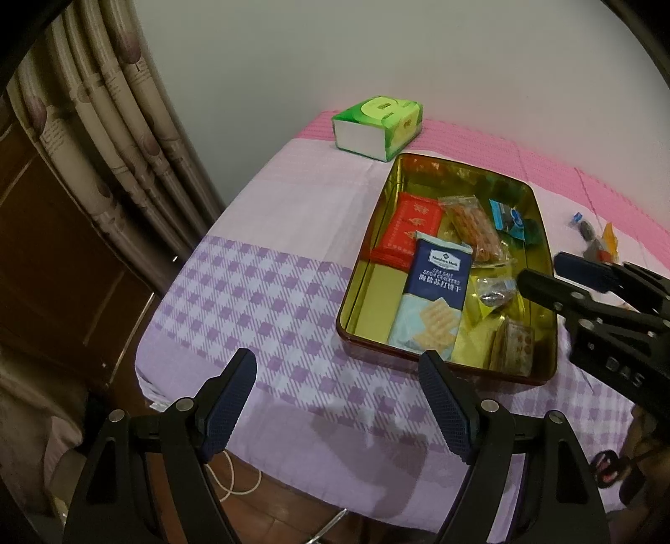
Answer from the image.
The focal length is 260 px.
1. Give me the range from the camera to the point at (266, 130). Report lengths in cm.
From the lens, the point at (266, 130) is about 58.9 cm away.
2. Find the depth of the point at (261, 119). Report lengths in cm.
The camera sees the point at (261, 119) at a depth of 55.8 cm.
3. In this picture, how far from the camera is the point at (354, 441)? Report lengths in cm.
In this image, the depth of the point at (354, 441) is roughly 17.3 cm.
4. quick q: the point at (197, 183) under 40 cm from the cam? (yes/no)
no
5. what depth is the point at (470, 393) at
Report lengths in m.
From the viewpoint of this photo, the point at (470, 393) is 0.077 m away.
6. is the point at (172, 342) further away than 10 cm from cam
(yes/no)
yes
